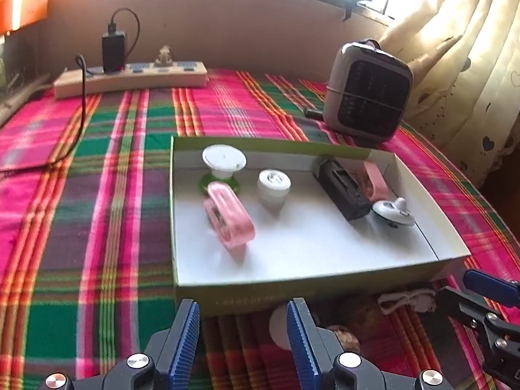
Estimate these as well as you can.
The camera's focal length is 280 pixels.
| the pink clip at 230,219 size along longest axis (mm) | 50 |
